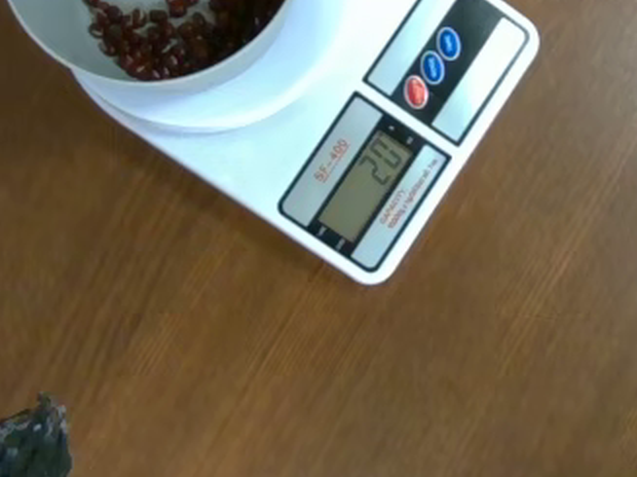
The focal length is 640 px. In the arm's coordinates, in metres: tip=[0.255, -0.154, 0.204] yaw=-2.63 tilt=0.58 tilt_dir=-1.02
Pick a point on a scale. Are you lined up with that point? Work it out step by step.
Scale: at (410, 131)
Spot straight below the gripper: (381, 354)
Offset right in the image ≈ 0.013 m
Offset up in the image ≈ 0.106 m
Image right, in the arm's axes = (cos(yaw), sin(yaw)) = (cos(-2.63), sin(-2.63)) = (-0.872, -0.490)
Image up, in the arm's axes = (-sin(yaw), cos(yaw)) = (0.490, -0.872)
Move = offset right × image right + offset up × image up = 0.013 × (-0.872, -0.490) + 0.106 × (0.490, -0.872) = (0.041, -0.099) m
Goal = tip + move = (0.255, -0.154) + (0.041, -0.099) = (0.296, -0.253) m
Length of the move = √(0.041² + (-0.099)²) = 0.107 m
Lined up (within 0.02 m)? 0.107 ≥ 0.02, so no
